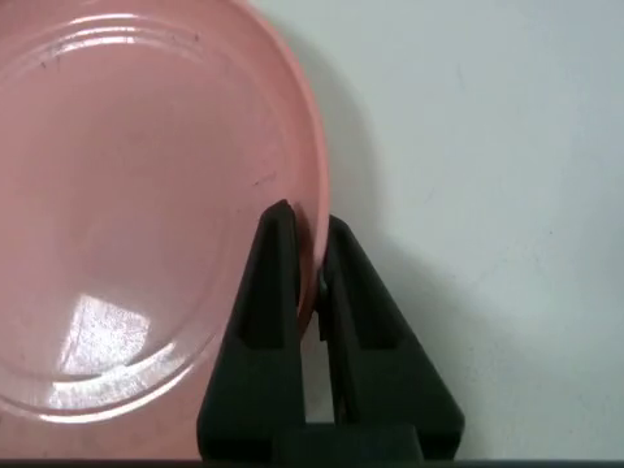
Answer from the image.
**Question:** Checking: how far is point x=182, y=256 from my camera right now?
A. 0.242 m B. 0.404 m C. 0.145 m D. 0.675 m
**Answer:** C. 0.145 m

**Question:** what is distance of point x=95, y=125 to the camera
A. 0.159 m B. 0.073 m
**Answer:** A. 0.159 m

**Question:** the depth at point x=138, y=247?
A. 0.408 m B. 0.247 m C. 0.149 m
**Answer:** C. 0.149 m

